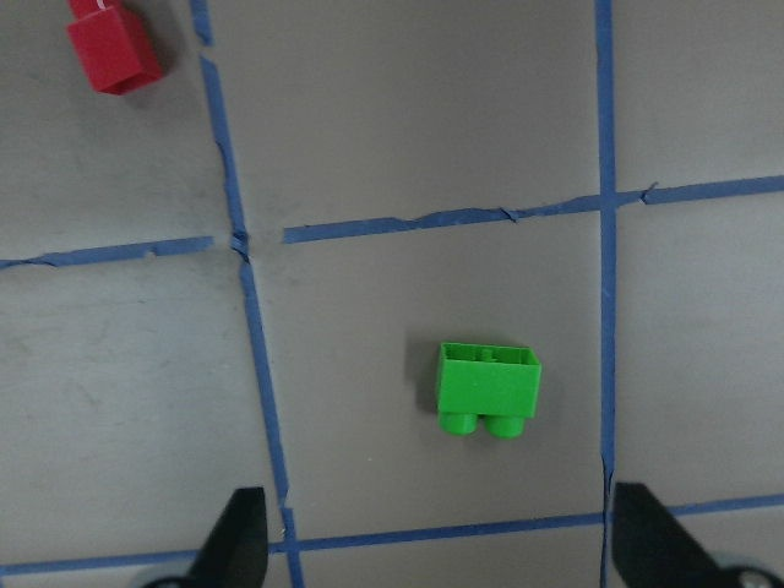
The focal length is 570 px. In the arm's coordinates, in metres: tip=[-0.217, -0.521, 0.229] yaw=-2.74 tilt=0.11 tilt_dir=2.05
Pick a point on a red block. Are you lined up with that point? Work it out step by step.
Red block: at (110, 39)
Going straight down, the gripper lands at: (411, 311)
Error right in the picture ≈ -0.161 m
Error up in the picture ≈ 0.166 m
Picture right, in the arm's axes = (cos(yaw), sin(yaw)) = (cos(-2.74), sin(-2.74)) = (-0.920, -0.391)
Picture up, in the arm's axes = (-sin(yaw), cos(yaw)) = (0.391, -0.920)
Move = error right × picture right + error up × picture up = -0.161 × (-0.920, -0.391) + 0.166 × (0.391, -0.920) = (0.213, -0.090) m
Goal = tip + move = (-0.217, -0.521) + (0.213, -0.090) = (-0.004, -0.611) m
Length of the move = √(0.213² + (-0.090)²) = 0.231 m
Lined up (within 0.02 m)? 0.231 ≥ 0.02, so no
